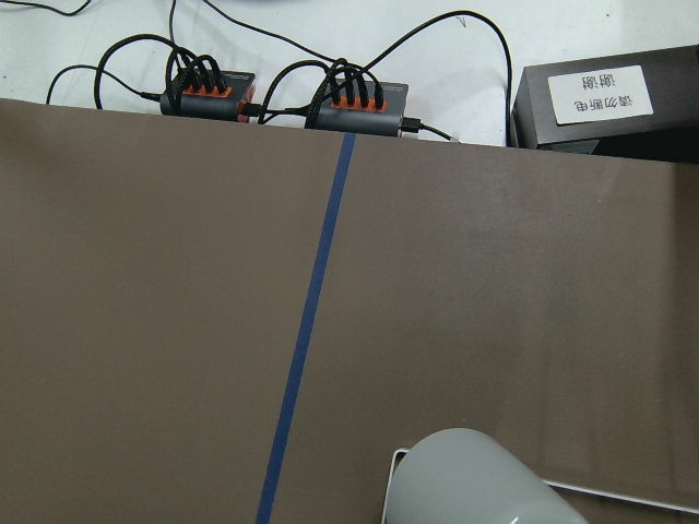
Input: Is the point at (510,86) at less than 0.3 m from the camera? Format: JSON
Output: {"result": false}
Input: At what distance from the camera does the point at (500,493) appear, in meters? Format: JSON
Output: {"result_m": 0.203}
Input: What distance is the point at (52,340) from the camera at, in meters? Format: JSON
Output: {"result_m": 0.416}
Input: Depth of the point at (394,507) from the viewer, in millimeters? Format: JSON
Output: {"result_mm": 247}
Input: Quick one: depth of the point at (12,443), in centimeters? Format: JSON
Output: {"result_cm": 39.6}
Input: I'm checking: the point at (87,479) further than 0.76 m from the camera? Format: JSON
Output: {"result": false}
